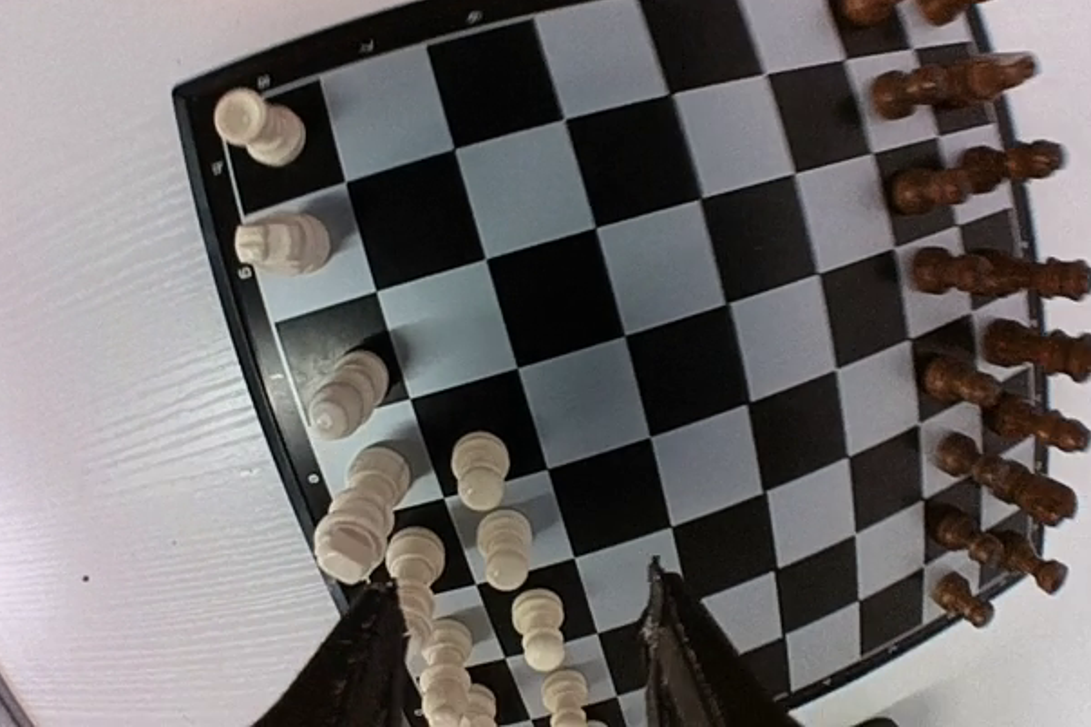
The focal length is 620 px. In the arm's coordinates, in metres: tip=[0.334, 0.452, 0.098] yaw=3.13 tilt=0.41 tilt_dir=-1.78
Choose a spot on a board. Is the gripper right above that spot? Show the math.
Board: at (596, 183)
Spot straight below the gripper: (501, 482)
Offset right in the image ≈ 0.029 m
Offset up in the image ≈ 0.077 m
Image right, in the arm's axes = (cos(yaw), sin(yaw)) = (cos(3.13), sin(3.13)) = (-1.000, 0.012)
Image up, in the arm's axes = (-sin(yaw), cos(yaw)) = (-0.012, -1.000)
Move = offset right × image right + offset up × image up = 0.029 × (-1.000, 0.012) + 0.077 × (-0.012, -1.000) = (-0.030, -0.077) m
New position = tip + move = (0.334, 0.452) + (-0.030, -0.077) = (0.304, 0.375) m
Distance to move = √((-0.030)² + (-0.077)²) = 0.083 m
Lined up (within 0.02 m)? 0.083 ≥ 0.02, so no
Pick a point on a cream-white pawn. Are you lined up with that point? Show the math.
Cream-white pawn: at (257, 125)
Spot straight below the gripper: (501, 482)
Offset right in the image ≈ -0.056 m
Offset up in the image ≈ 0.090 m
Image right, in the arm's axes = (cos(yaw), sin(yaw)) = (cos(3.13), sin(3.13)) = (-1.000, 0.012)
Image up, in the arm's axes = (-sin(yaw), cos(yaw)) = (-0.012, -1.000)
Move = offset right × image right + offset up × image up = -0.056 × (-1.000, 0.012) + 0.090 × (-0.012, -1.000) = (0.055, -0.091) m
New position = tip + move = (0.334, 0.452) + (0.055, -0.091) = (0.389, 0.361) m
Distance to move = √(0.055² + (-0.091)²) = 0.106 m
Lined up (within 0.02 m)? 0.106 ≥ 0.02, so no
